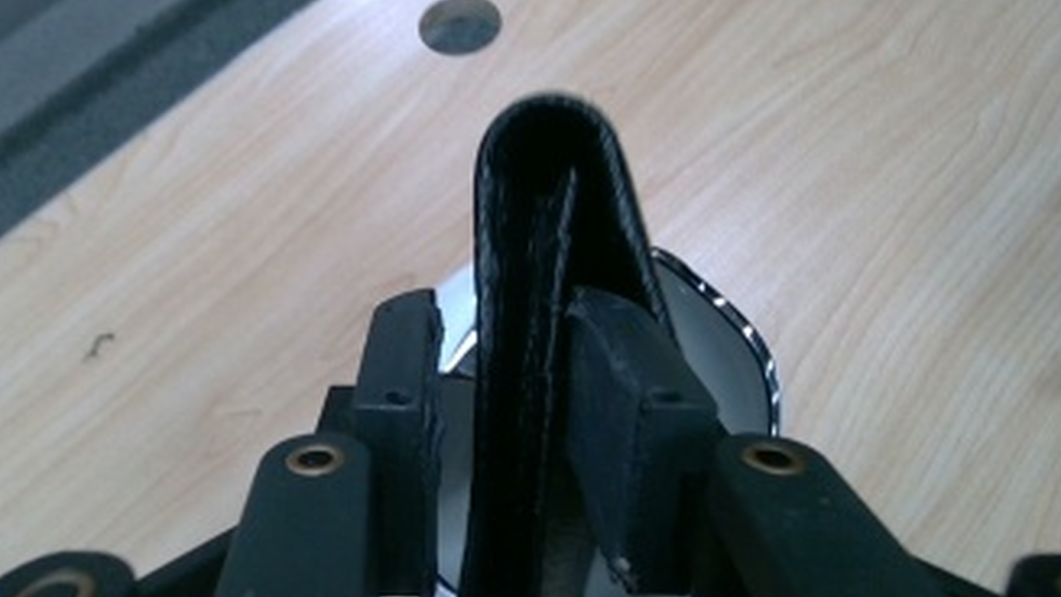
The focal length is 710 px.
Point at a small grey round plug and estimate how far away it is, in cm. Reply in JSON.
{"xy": [459, 27], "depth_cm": 41.6}
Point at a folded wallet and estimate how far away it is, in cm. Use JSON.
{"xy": [540, 244], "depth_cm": 9.0}
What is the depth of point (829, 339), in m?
0.313
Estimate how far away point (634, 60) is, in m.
0.391
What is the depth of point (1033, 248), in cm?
31.9
